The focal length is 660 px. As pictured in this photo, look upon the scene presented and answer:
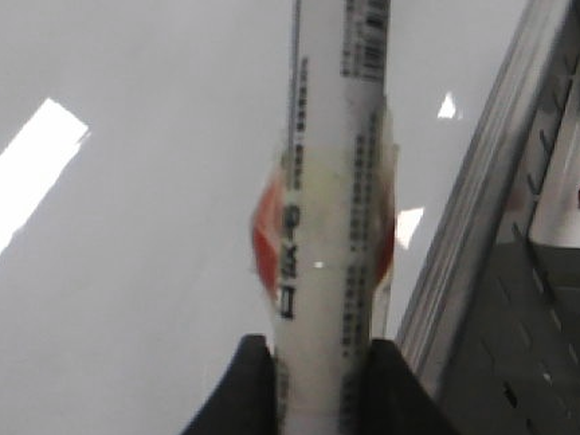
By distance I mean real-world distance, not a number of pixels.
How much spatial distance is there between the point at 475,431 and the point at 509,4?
21.3 centimetres

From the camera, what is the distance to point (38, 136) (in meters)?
0.219

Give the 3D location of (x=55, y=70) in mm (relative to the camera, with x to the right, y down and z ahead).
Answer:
(-81, -51, 232)

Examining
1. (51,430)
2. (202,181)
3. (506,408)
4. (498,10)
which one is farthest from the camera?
(506,408)

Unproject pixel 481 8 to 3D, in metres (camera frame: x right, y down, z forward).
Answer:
(0.087, -0.094, 0.295)

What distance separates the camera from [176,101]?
23.6 centimetres

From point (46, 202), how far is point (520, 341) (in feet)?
0.962

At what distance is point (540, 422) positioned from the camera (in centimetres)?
41.3

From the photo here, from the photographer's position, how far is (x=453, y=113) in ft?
0.856

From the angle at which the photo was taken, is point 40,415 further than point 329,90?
Yes

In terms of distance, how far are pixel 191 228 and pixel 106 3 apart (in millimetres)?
99

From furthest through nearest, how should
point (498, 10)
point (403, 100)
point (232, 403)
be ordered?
point (498, 10)
point (403, 100)
point (232, 403)

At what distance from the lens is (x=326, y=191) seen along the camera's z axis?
0.094 metres

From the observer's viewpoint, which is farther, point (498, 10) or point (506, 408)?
point (506, 408)

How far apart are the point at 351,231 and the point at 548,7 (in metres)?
0.255

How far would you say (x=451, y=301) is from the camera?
0.713ft

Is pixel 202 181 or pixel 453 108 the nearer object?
pixel 202 181

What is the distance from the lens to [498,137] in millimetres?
258

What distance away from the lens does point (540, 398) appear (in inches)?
16.35

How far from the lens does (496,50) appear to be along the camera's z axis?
11.20 inches

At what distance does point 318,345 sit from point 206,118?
5.97 inches

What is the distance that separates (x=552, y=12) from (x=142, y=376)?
0.240 meters

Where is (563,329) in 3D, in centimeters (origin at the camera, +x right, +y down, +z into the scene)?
(18.9, 7.7, 45.4)
